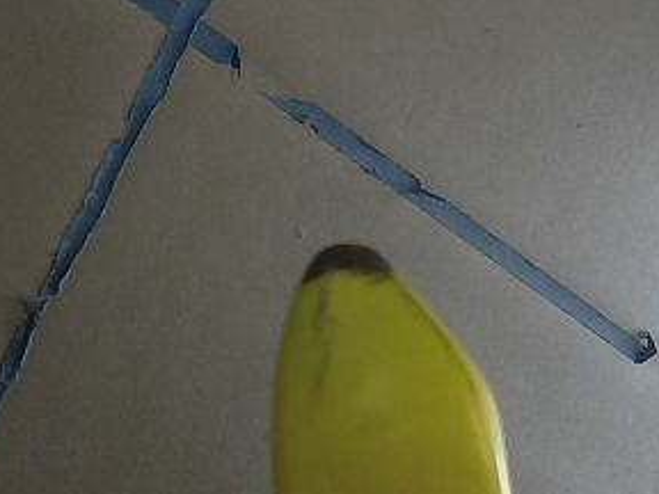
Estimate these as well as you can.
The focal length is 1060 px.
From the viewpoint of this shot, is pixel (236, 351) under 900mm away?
Yes

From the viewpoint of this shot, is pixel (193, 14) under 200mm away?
No

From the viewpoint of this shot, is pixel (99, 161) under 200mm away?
No

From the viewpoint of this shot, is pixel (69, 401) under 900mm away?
Yes

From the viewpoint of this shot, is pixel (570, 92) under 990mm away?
Yes

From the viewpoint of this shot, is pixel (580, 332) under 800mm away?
Yes

